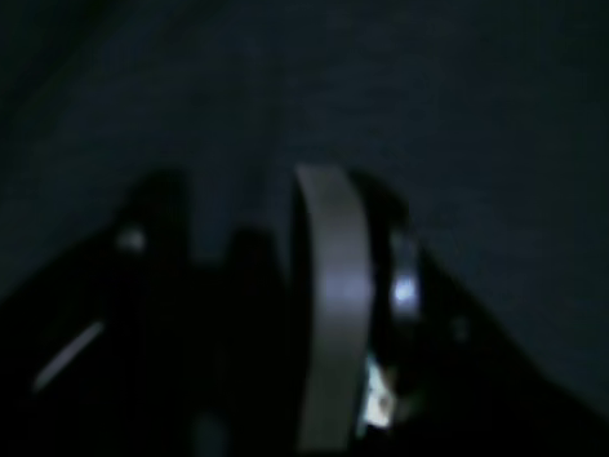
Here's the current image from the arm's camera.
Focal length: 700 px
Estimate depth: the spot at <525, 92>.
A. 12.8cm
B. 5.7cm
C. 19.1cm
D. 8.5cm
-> C
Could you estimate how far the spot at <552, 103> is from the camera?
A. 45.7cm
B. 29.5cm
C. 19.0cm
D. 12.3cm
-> C
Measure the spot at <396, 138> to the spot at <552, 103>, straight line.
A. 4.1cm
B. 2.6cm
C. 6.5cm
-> A
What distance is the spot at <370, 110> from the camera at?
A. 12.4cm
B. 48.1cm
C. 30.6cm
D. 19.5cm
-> D
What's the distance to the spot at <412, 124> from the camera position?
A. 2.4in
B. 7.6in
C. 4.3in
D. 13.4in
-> B
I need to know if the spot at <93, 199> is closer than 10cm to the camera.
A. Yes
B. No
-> B
